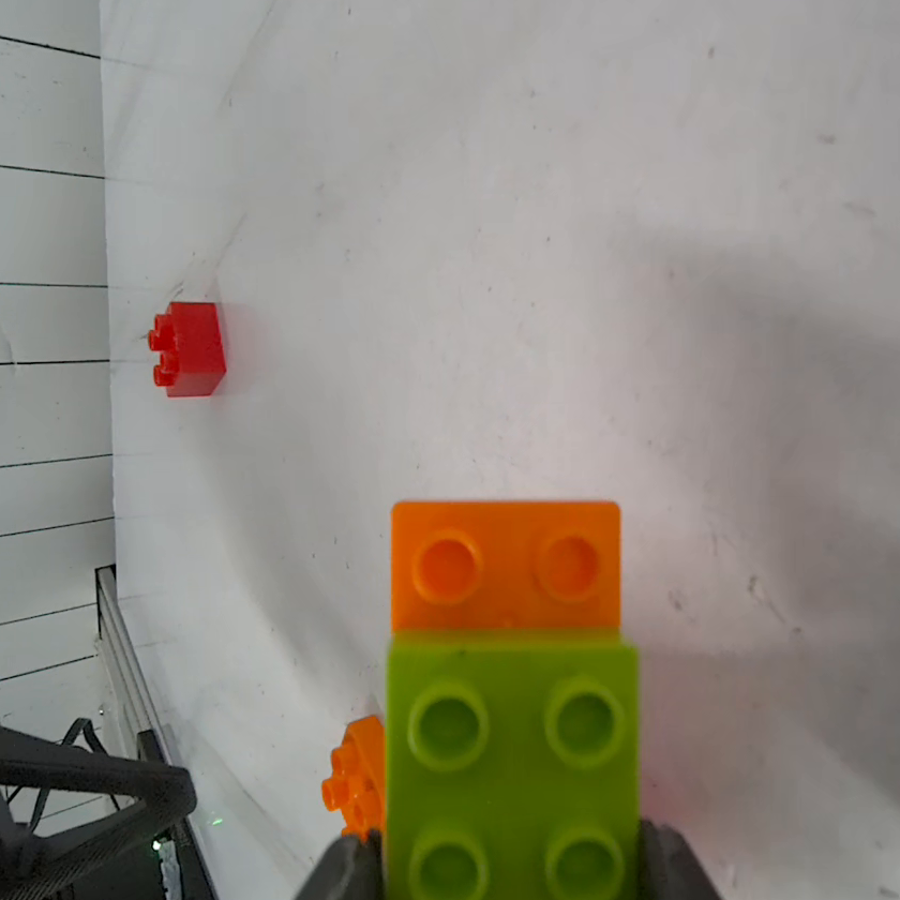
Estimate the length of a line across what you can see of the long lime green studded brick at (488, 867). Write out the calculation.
Actual size ≈ 2.9 cm
Edges: (387, 867), (633, 867)
Apparent size = 633 - 387 = 246 px
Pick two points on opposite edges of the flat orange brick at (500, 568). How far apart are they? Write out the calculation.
Actual size ≈ 2.9 cm
Edges: (393, 569), (621, 567)
Apparent size = √((621 - 393)² + (569 - 567)²) = 228 px
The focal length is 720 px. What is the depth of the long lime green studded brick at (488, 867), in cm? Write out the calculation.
Depth = focal length × actual size / apparent size = 720 × 2.9 / 246 = 8.5 cm
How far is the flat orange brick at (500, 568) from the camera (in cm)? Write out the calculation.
Depth = focal length × actual size / apparent size = 720 × 2.9 / 228 = 9.2 cm
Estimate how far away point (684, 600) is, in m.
0.126
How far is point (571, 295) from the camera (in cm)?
14.2
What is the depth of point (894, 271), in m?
0.094
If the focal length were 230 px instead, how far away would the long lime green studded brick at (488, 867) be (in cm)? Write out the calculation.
Depth = focal length × actual size / apparent size = 230 × 2.9 / 246 = 2.7 cm
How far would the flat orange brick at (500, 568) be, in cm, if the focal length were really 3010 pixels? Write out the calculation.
Depth = focal length × actual size / apparent size = 3010 × 2.9 / 228 = 38.3 cm
